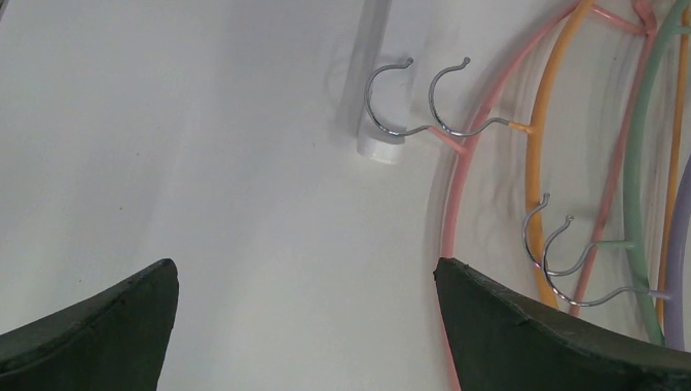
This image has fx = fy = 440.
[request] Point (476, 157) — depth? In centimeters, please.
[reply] around 32.8 centimeters
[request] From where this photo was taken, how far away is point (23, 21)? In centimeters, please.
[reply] around 30.0 centimeters
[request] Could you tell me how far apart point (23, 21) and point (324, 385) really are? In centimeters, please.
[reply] around 32.8 centimeters
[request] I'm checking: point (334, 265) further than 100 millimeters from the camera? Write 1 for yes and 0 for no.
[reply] 1
